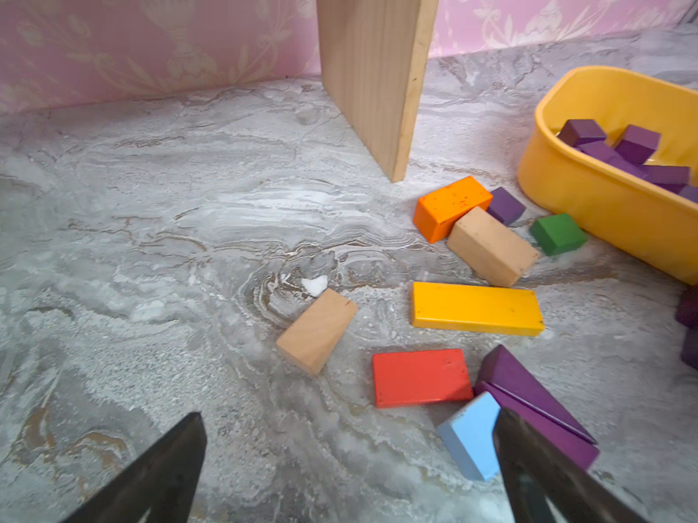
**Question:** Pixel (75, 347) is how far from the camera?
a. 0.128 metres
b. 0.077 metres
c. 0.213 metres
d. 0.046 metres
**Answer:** c

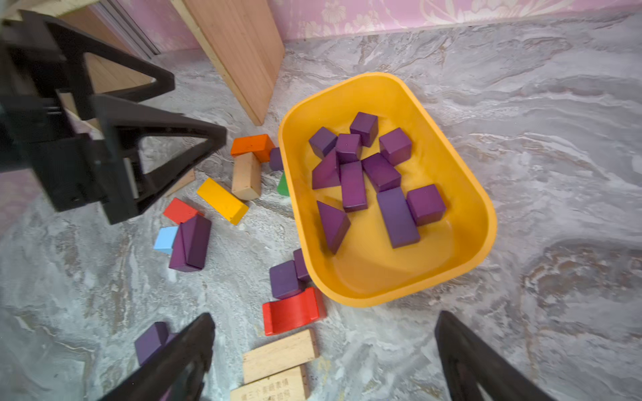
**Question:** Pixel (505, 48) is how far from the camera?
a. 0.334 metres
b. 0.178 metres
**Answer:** a

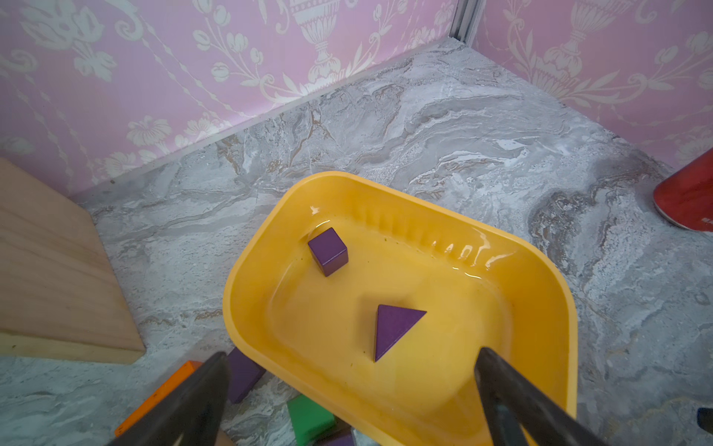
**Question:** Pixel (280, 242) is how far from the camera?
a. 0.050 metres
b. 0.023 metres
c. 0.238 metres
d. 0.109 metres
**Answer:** c

